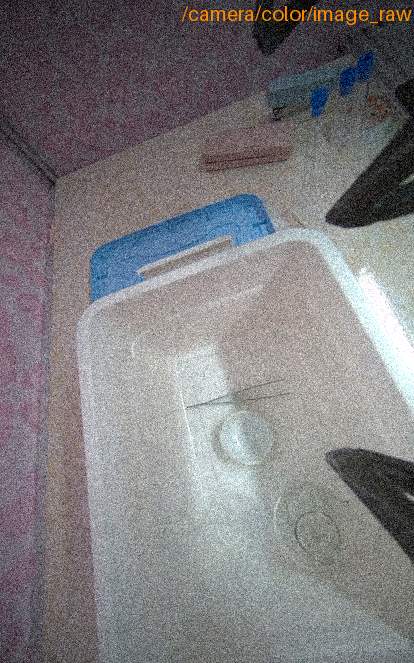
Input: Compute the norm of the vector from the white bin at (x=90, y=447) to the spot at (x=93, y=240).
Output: Approximately 47.0 centimetres.
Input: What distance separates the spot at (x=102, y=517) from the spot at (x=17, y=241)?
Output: Approximately 57.2 centimetres.
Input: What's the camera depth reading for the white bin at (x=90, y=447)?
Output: Approximately 19.6 centimetres.
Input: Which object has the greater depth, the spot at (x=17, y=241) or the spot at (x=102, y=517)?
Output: The spot at (x=17, y=241).
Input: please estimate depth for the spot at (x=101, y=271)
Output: Approximately 47.5 centimetres.
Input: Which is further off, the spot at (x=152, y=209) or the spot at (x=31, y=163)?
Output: The spot at (x=31, y=163).
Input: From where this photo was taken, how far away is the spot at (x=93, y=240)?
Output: Approximately 51.6 centimetres.
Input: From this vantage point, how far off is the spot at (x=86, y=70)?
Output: Approximately 49.1 centimetres.
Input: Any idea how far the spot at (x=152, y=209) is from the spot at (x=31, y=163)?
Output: Approximately 37.1 centimetres.
